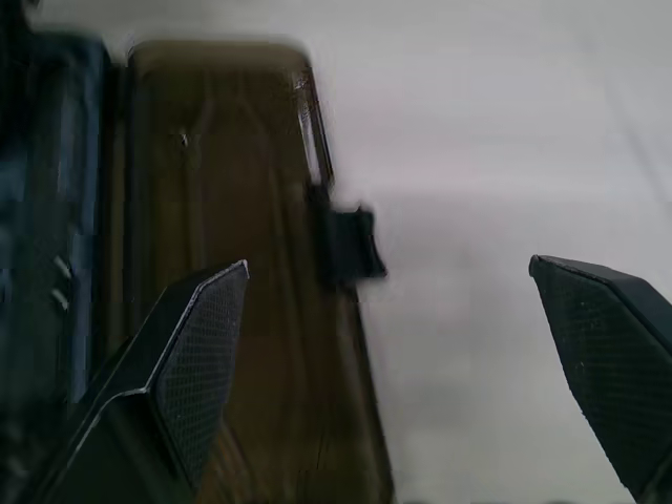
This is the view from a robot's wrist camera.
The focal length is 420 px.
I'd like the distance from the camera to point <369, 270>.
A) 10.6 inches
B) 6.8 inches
B
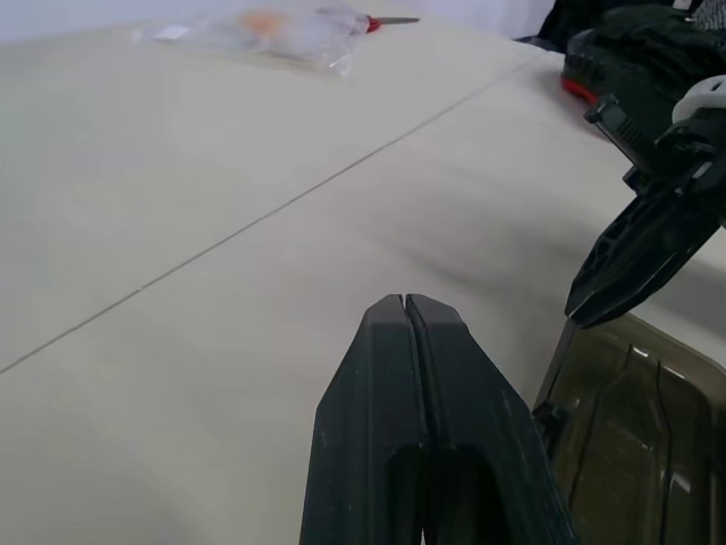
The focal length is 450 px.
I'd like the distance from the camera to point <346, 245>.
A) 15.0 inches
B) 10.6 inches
B
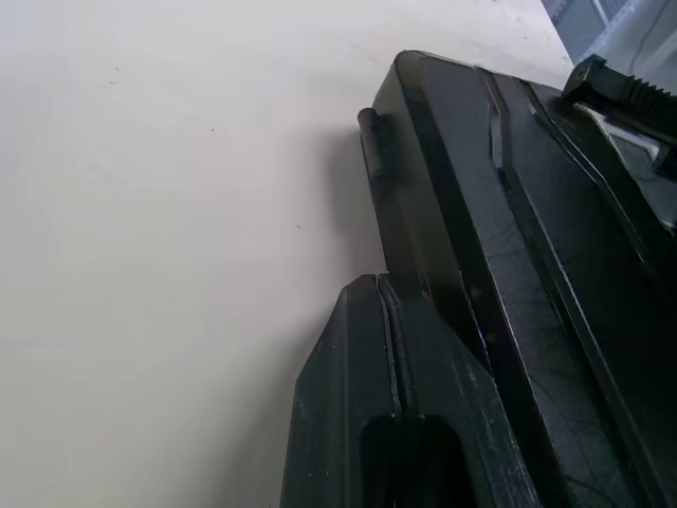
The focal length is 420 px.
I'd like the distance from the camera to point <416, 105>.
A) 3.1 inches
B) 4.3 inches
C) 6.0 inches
B
